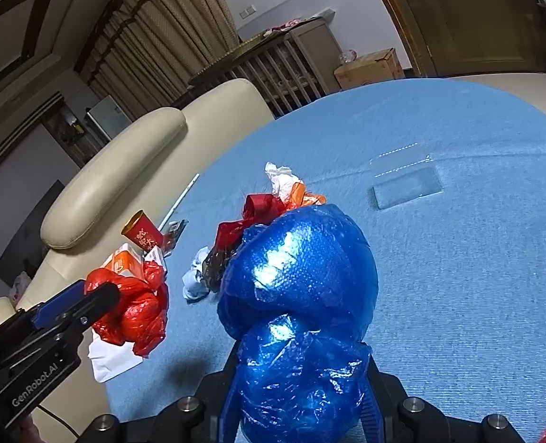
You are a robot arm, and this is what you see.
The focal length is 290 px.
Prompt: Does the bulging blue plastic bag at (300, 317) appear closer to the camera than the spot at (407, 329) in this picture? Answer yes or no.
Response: Yes.

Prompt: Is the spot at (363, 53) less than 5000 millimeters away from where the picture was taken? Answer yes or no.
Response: Yes.

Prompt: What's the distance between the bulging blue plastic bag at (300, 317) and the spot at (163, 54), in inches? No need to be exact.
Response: About 144 inches.

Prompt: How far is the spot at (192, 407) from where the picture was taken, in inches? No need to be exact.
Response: About 3 inches.

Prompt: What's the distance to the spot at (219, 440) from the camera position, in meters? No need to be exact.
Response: About 0.06 meters.

